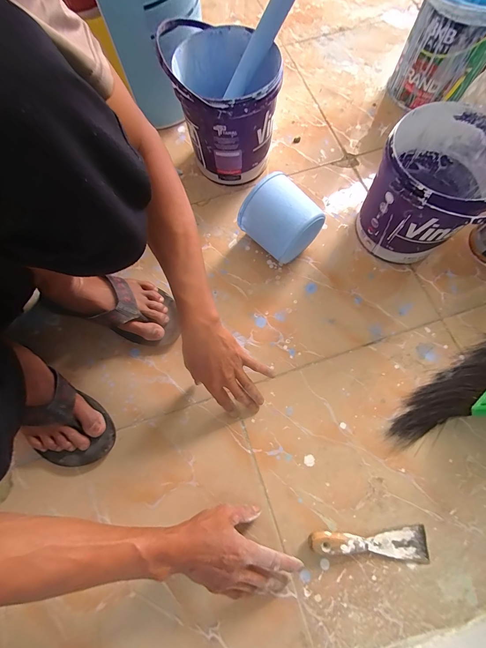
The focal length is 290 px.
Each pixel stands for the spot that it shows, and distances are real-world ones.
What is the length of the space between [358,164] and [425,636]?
0.82 meters

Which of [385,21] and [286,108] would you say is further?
[385,21]

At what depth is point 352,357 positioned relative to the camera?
0.52m

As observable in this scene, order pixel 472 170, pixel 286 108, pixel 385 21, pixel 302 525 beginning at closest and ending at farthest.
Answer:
pixel 302 525
pixel 472 170
pixel 286 108
pixel 385 21

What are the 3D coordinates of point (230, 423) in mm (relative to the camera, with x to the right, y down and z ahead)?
(-21, 167, 492)

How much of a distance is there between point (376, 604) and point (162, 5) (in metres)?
1.00

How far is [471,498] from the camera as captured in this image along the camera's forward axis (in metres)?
0.45

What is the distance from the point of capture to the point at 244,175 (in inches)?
24.37

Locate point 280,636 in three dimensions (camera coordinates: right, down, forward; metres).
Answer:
(0.052, 0.427, 0.401)

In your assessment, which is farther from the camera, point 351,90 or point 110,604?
point 351,90

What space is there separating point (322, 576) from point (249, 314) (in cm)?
41.5

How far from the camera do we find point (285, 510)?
1.479 feet

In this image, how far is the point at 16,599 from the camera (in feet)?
0.96

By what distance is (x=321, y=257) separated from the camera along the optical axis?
58.5 centimetres

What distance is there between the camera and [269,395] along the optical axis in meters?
0.51

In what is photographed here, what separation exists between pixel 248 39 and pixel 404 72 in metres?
0.38

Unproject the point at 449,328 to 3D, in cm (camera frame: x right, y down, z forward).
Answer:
(37.5, 0.8, 53.4)

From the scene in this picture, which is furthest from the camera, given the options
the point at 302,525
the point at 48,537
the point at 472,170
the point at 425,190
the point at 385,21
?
the point at 385,21

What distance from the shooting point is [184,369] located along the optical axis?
0.52 m

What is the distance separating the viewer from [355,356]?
52.1cm

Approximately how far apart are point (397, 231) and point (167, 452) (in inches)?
20.87

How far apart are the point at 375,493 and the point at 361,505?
3.0 cm

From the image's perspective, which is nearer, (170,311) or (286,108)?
(170,311)
